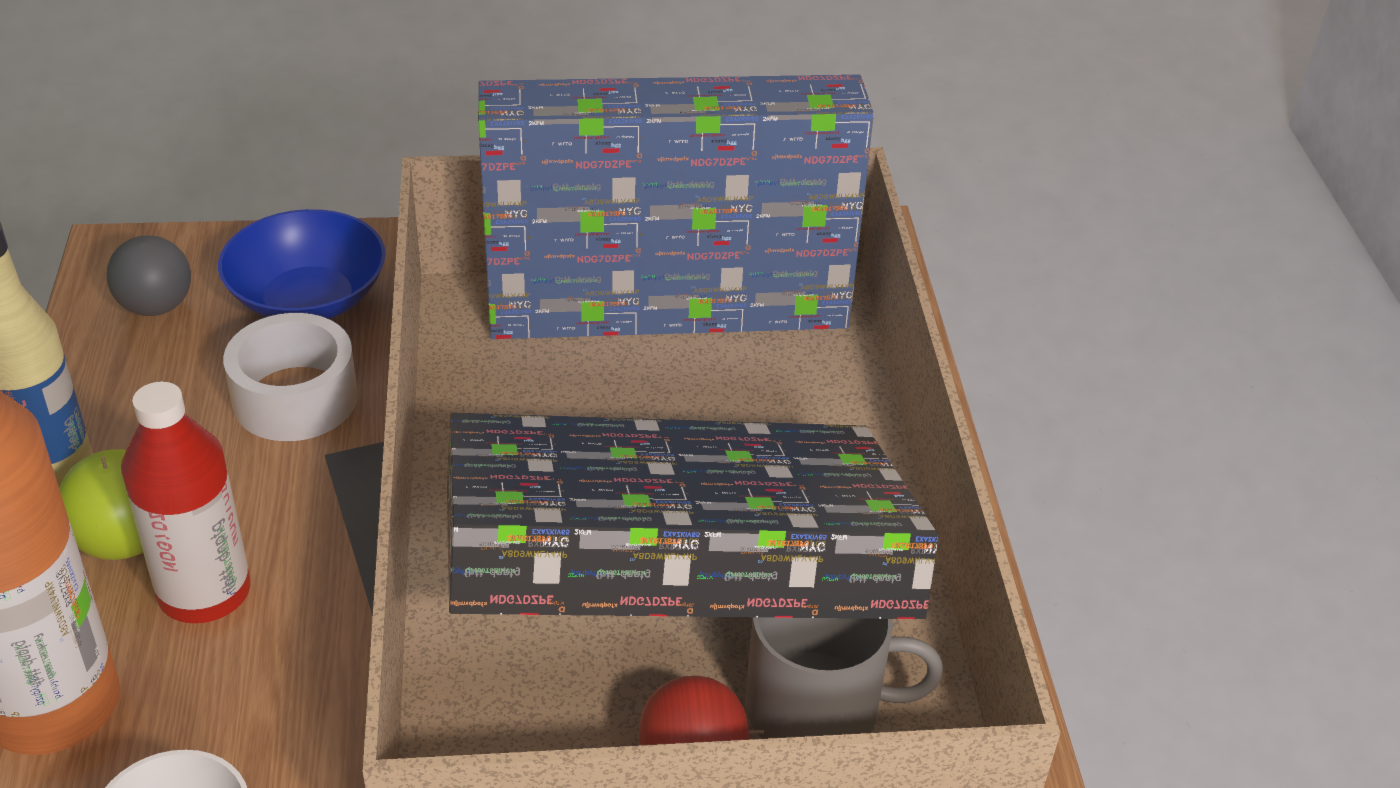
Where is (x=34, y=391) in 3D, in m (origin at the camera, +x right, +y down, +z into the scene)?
(-0.463, -0.002, 1.168)

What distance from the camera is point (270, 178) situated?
2.750 meters

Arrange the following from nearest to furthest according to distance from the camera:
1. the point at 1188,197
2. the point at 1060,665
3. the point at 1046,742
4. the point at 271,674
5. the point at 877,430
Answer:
the point at 1046,742 → the point at 271,674 → the point at 877,430 → the point at 1060,665 → the point at 1188,197

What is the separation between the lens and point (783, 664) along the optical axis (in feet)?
3.418

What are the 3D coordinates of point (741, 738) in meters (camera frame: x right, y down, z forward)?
(0.026, 0.213, 1.039)

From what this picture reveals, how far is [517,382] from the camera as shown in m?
1.353

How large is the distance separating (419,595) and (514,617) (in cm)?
7.1

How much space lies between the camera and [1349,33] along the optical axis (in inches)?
108.14

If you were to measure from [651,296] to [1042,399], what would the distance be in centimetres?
118.2

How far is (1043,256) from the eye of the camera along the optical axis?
2.676 m

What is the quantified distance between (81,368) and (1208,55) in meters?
2.398

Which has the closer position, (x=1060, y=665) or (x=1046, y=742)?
(x=1046, y=742)

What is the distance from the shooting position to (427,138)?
2852 mm

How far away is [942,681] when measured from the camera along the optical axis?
45.13 inches

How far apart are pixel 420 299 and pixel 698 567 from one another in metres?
0.517

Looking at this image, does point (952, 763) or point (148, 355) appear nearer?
point (952, 763)

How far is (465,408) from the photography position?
132.8cm

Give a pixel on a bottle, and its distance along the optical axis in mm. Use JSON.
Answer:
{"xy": [184, 510], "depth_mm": 1089}
